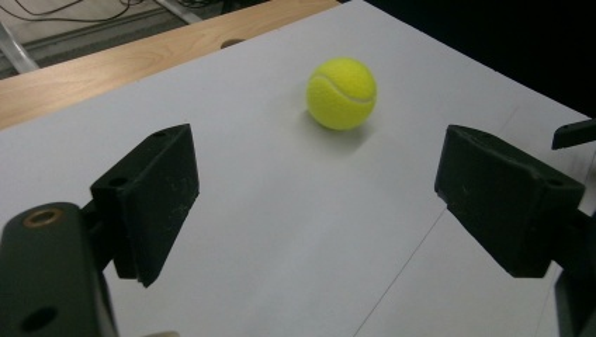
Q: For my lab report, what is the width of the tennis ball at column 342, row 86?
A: ~6.1 cm.
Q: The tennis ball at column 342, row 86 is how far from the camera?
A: ~25.8 cm.
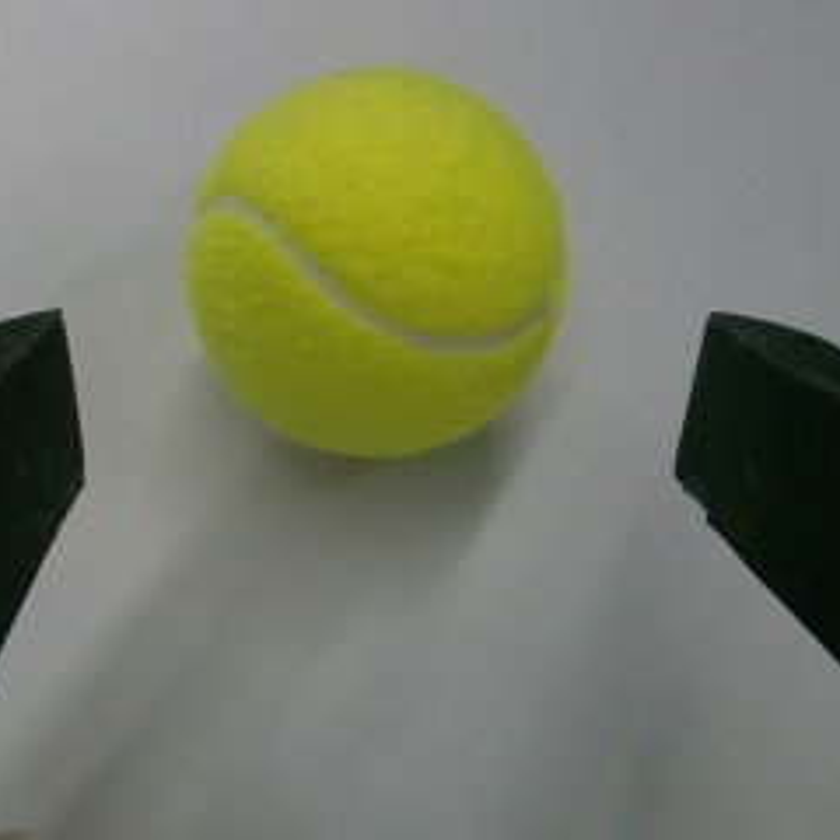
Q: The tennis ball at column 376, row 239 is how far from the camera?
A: ~10.5 cm.
